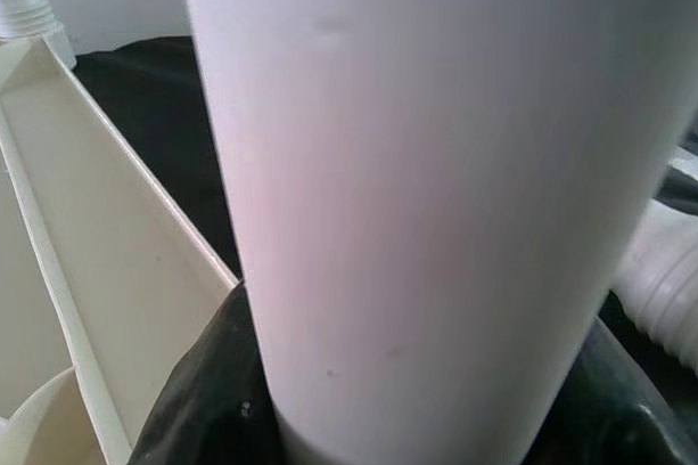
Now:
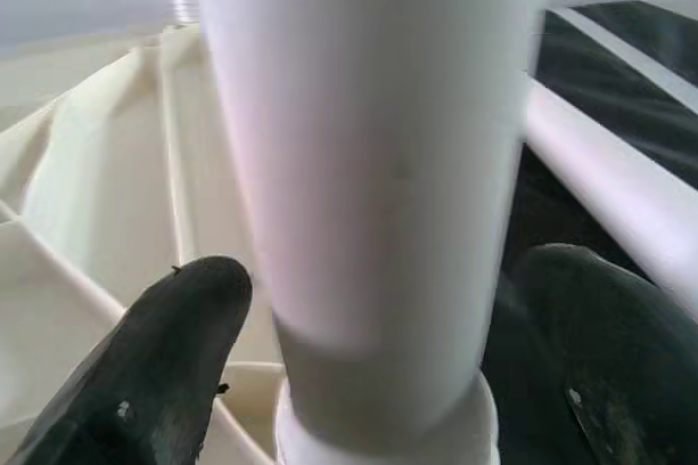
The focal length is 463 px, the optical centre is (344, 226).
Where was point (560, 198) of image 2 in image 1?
hidden
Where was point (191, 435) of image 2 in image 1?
on the gripper
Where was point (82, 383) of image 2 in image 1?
on the gripper
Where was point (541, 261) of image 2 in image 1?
on the gripper
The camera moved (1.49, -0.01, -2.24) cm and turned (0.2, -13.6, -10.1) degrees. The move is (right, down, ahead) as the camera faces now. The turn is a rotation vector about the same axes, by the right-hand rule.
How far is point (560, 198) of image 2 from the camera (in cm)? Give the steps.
In image 1: hidden, so can't triangulate
Depth by eye ≈ 28.1 cm
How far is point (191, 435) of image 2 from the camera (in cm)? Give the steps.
In image 1: it moves with the camera, so can't triangulate
Depth by eye ≈ 6.2 cm
